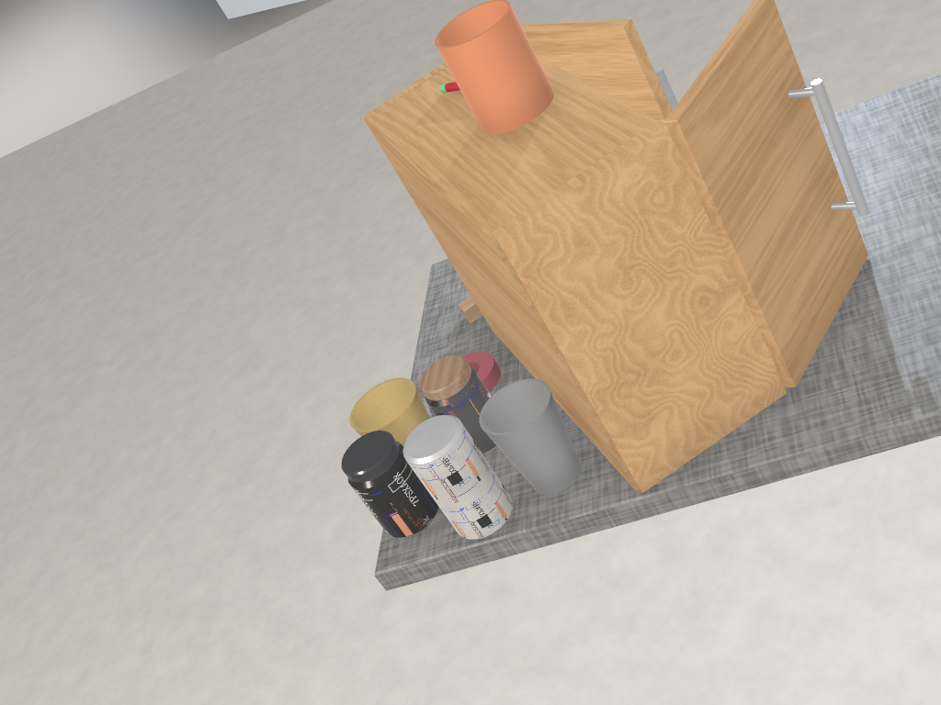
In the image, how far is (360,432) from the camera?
4.390 feet

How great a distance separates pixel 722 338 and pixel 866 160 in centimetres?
41.8

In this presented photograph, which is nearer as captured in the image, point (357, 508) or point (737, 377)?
point (737, 377)

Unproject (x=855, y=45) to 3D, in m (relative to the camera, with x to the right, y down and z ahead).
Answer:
(1.029, -0.821, 3.320)

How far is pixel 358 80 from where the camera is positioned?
4.921 meters

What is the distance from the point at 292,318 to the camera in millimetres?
3661

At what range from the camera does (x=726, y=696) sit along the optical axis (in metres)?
1.987

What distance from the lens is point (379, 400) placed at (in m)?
1.394

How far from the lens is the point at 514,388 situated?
125.9 centimetres

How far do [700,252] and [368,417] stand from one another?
17.89 inches

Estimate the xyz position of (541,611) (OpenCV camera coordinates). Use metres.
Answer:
(0.133, 0.483, 2.314)

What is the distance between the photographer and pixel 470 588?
8.034 feet

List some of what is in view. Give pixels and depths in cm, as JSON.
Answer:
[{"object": "can", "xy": [458, 476], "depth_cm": 120.9}, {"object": "jar", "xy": [458, 395], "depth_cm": 131.6}]

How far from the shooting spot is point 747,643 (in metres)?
2.044

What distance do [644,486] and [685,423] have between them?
0.073m

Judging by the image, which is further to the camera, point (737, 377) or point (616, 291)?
point (737, 377)

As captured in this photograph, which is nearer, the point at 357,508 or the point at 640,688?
the point at 640,688

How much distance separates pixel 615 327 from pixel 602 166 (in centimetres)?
15.2
